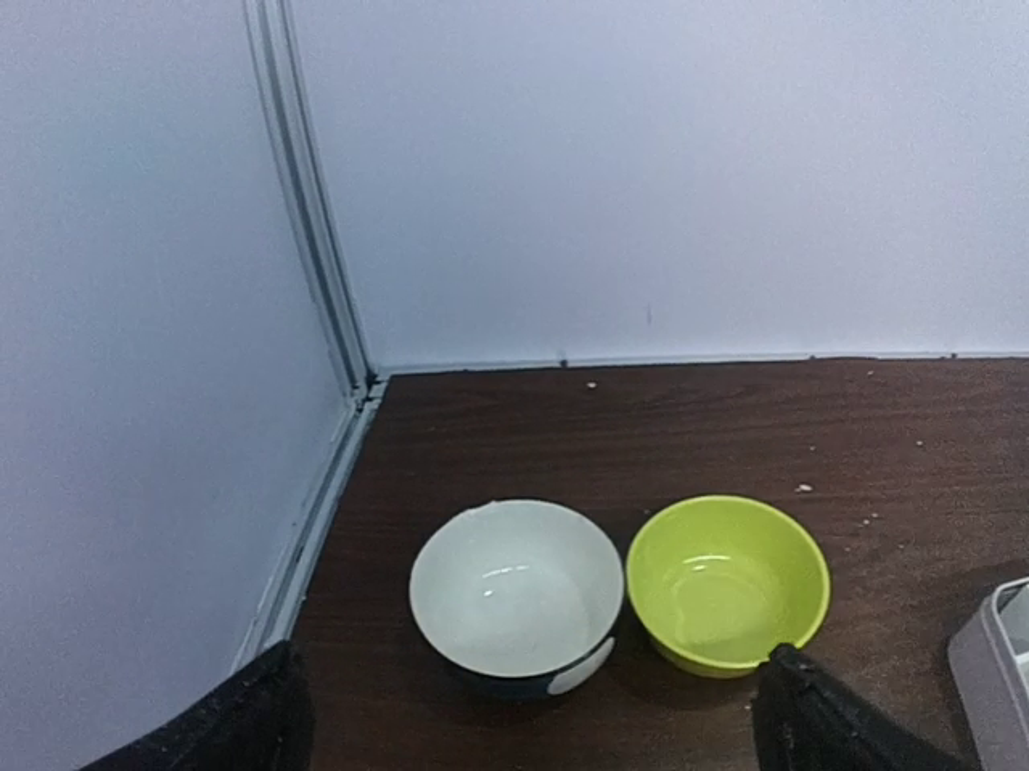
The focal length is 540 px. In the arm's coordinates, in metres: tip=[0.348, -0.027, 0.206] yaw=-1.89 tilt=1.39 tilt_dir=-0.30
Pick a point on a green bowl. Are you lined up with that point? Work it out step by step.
Green bowl: at (727, 574)
Spot straight below the gripper: below the image
Error right in the image ≈ 0.103 m
Error up in the image ≈ 0.147 m
Image right, in the arm's axes = (cos(yaw), sin(yaw)) = (cos(-1.89), sin(-1.89)) = (-0.314, -0.949)
Image up, in the arm's axes = (-sin(yaw), cos(yaw)) = (0.949, -0.314)
Move = error right * image right + error up * image up = 0.103 * (-0.314, -0.949) + 0.147 * (0.949, -0.314) = (0.107, -0.144) m
New position = tip + move = (0.348, -0.027) + (0.107, -0.144) = (0.455, -0.171) m
Length of the move = sqrt(0.107^2 + (-0.144)^2) = 0.179 m
Lined up (within 0.02 m)? 0.179 >= 0.02, so no
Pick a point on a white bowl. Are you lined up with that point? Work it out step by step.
White bowl: at (516, 582)
Spot straight below the gripper: below the image
Error right in the image ≈ -0.027 m
Error up in the image ≈ 0.148 m
Image right, in the arm's axes = (cos(yaw), sin(yaw)) = (cos(-1.89), sin(-1.89)) = (-0.314, -0.949)
Image up, in the arm's axes = (-sin(yaw), cos(yaw)) = (0.949, -0.314)
Move = error right * image right + error up * image up = -0.027 * (-0.314, -0.949) + 0.148 * (0.949, -0.314) = (0.149, -0.021) m
New position = tip + move = (0.348, -0.027) + (0.149, -0.021) = (0.497, -0.048) m
Length of the move = sqrt(0.149^2 + (-0.021)^2) = 0.150 m
Lined up (within 0.02 m)? 0.150 >= 0.02, so no
